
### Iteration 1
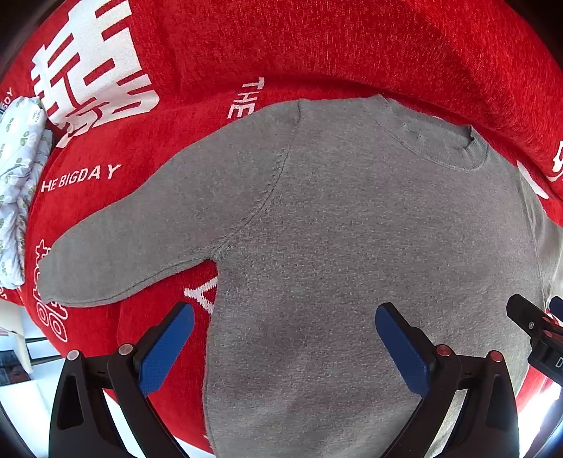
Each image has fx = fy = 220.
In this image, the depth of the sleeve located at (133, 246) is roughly 204 mm.
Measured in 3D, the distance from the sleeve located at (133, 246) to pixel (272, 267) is 168 mm.
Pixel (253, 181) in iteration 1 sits 181 mm from the camera.
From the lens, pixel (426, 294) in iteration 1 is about 143 mm away.

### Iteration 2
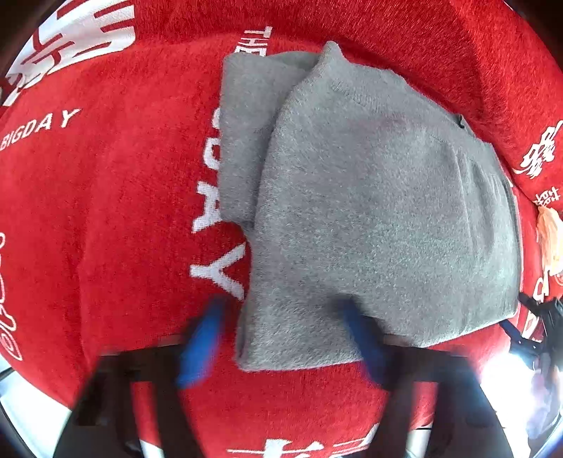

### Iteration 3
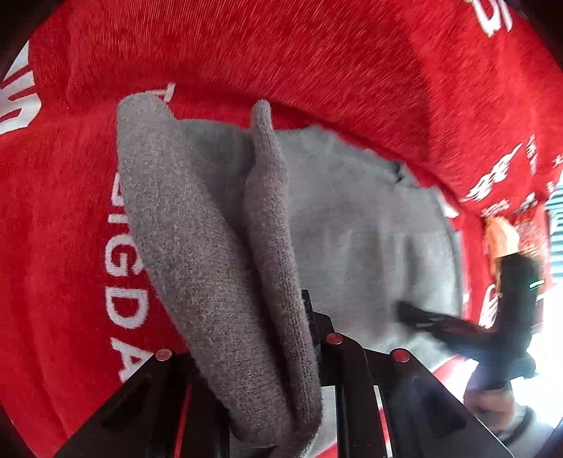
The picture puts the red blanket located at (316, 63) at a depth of 127 mm.
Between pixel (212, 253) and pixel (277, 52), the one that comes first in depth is pixel (212, 253).
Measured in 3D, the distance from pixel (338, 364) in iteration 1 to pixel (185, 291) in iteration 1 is 141 mm.
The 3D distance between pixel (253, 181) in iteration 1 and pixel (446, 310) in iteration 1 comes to 203 mm.

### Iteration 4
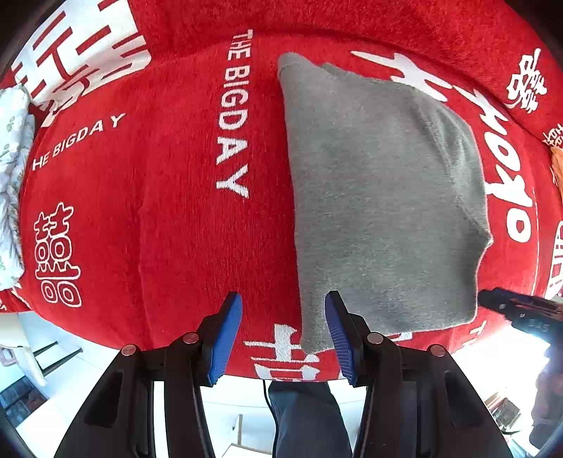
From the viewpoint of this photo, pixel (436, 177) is 170 mm away.
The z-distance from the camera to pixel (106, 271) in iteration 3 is 112 mm.
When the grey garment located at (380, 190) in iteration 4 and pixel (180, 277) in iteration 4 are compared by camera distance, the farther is pixel (180, 277) in iteration 4.
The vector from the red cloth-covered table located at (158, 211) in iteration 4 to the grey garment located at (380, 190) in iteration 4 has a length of 250 mm.
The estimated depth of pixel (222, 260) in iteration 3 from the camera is 85 mm.
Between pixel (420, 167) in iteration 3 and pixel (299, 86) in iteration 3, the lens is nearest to pixel (299, 86) in iteration 3.
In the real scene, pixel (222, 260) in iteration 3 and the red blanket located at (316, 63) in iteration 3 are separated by 160 mm, point to point.
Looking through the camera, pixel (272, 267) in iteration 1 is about 157 mm away.
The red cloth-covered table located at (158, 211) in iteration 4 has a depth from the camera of 240 mm.
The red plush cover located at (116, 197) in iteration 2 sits 128 mm from the camera.
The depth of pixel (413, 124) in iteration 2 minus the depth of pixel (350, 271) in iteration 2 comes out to 26 mm.
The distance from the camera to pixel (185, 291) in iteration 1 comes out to 177 mm.
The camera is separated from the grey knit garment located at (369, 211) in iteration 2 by 134 mm.
